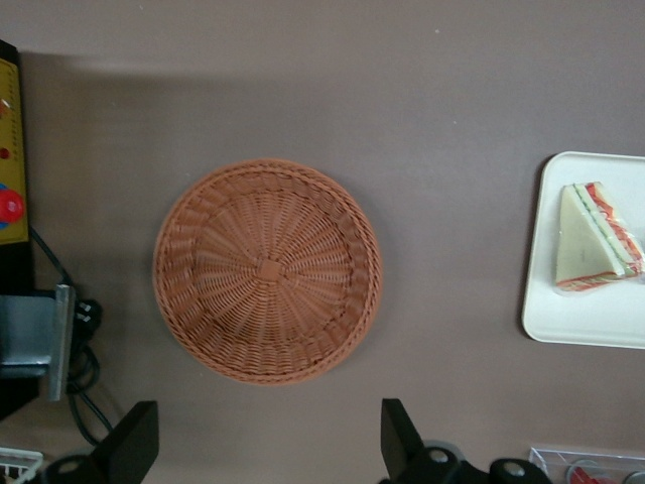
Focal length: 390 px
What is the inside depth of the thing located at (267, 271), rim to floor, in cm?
4.4 cm.

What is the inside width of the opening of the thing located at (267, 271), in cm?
27.5 cm.

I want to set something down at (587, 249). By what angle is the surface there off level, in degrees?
87°.

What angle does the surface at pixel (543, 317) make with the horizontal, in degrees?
0°.

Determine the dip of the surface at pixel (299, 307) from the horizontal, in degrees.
1°.

